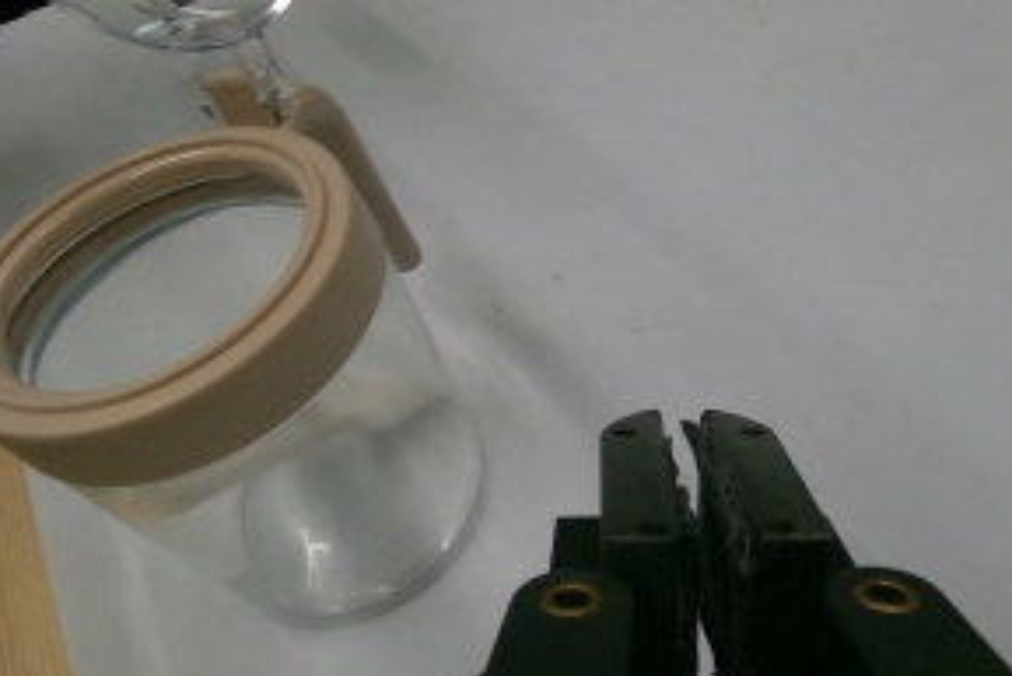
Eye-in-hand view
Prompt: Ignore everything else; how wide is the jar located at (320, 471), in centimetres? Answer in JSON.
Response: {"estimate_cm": 8.0}

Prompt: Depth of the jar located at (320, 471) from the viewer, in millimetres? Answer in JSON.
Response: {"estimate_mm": 158}

